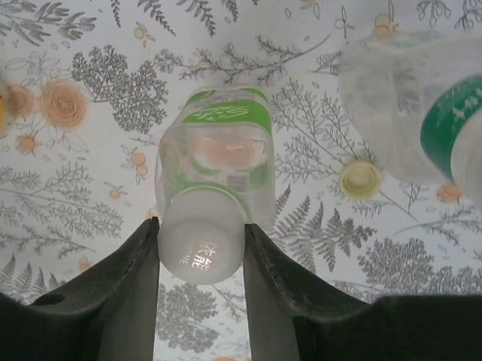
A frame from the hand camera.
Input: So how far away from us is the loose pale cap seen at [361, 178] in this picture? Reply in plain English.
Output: Seen from the camera, the loose pale cap seen at [361, 178] lies at a depth of 12.0 in.
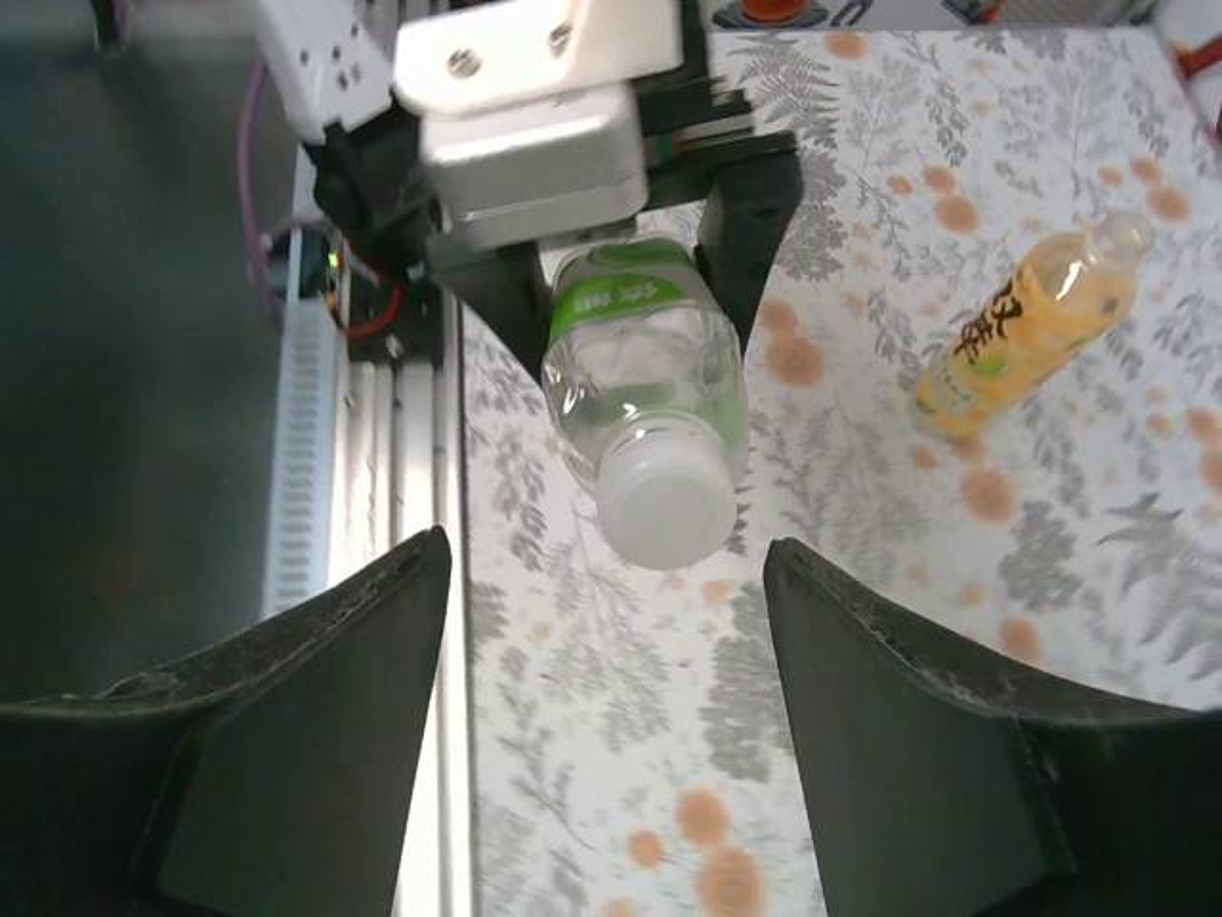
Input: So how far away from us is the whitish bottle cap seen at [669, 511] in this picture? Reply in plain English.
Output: Seen from the camera, the whitish bottle cap seen at [669, 511] lies at a depth of 6.8 in.
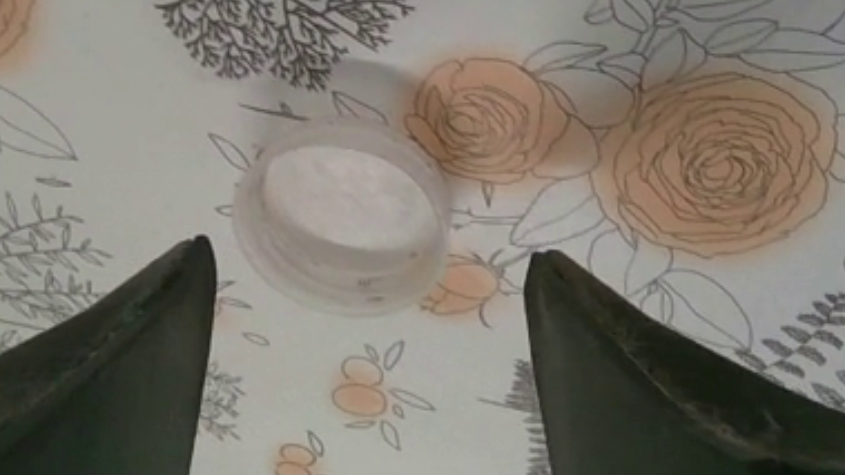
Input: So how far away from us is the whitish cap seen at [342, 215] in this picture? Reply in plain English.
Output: Seen from the camera, the whitish cap seen at [342, 215] lies at a depth of 6.9 in.
